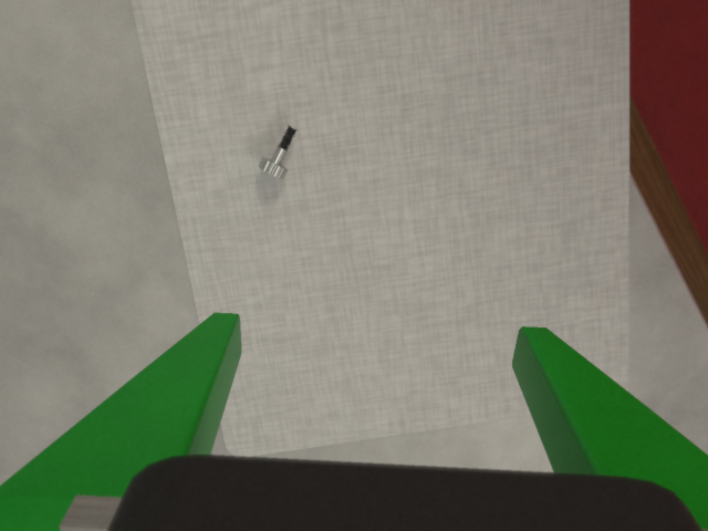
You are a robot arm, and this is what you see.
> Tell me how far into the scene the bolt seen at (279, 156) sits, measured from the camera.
Roughly 27.8 cm.
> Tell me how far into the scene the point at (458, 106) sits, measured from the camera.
Roughly 29.0 cm.
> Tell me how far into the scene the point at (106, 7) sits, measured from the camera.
Roughly 26.4 cm.
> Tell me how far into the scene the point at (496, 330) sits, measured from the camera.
Roughly 32.4 cm.
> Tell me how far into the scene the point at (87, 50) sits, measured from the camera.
Roughly 26.8 cm.
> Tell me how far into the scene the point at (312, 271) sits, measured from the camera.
Roughly 30.5 cm.
